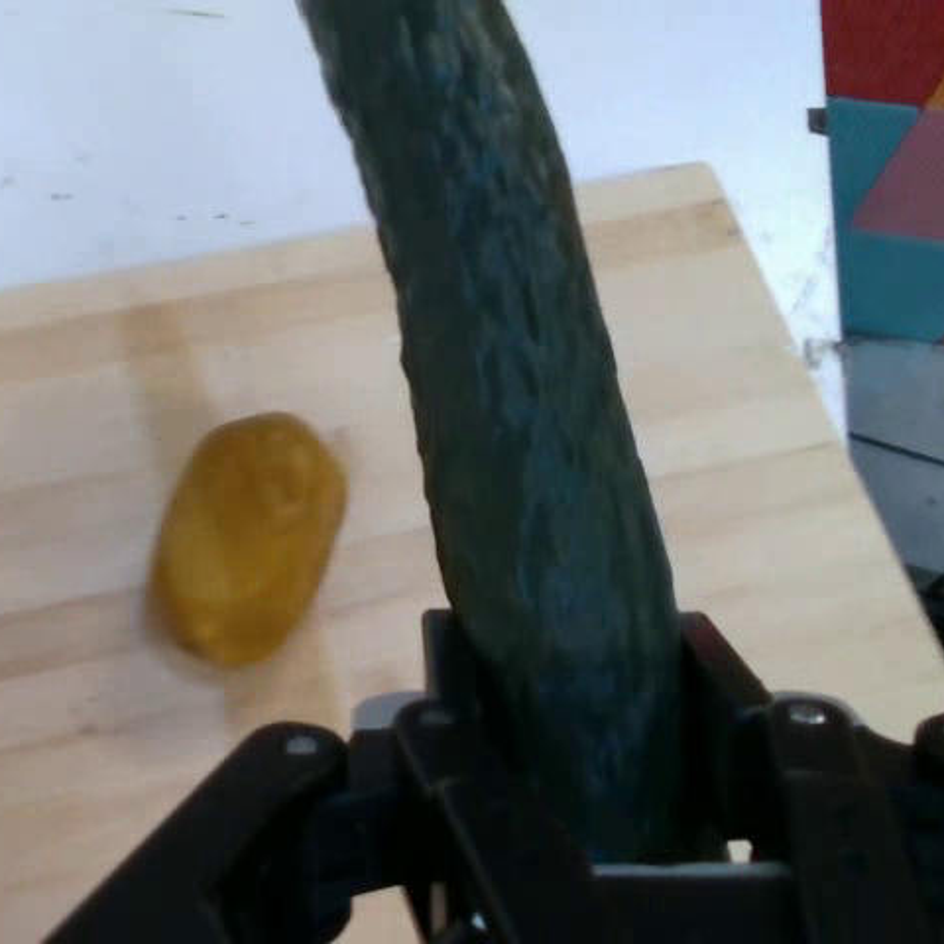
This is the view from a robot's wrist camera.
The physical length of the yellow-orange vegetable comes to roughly 88 millimeters.
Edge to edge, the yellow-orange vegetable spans 57 millimeters.
